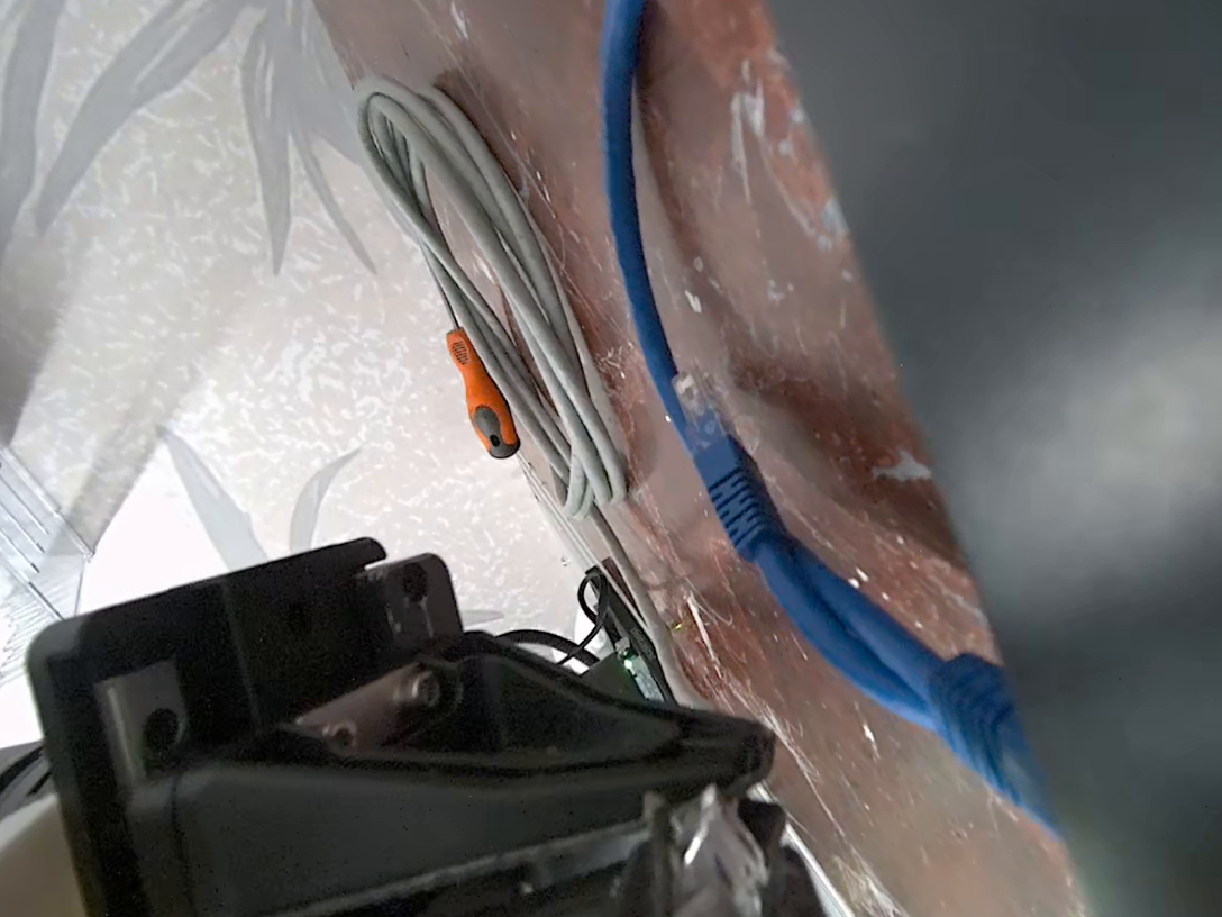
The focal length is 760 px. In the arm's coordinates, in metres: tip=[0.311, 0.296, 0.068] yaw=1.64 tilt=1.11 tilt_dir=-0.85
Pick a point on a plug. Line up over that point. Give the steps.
Plug: at (716, 901)
Going straight down, the gripper lands at: (709, 870)
Offset right in the picture ≈ 0.003 m
Offset up in the picture ≈ -0.003 m
Picture right, in the arm's axes = (cos(yaw), sin(yaw)) = (cos(1.64), sin(1.64)) = (-0.069, 0.998)
Picture up, in the arm's axes = (-sin(yaw), cos(yaw)) = (-0.998, -0.069)
Move = offset right * picture right + offset up * picture up = 0.003 * (-0.069, 0.998) + (-0.003) * (-0.998, -0.069) = (0.003, 0.003) m
Goal = tip + move = (0.311, 0.296) + (0.003, 0.003) = (0.314, 0.299) m
Distance to move = sqrt(0.003^2 + 0.003^2) = 0.004 m
Lined up already (within 0.02 m)? 0.004 < 0.02, so yes
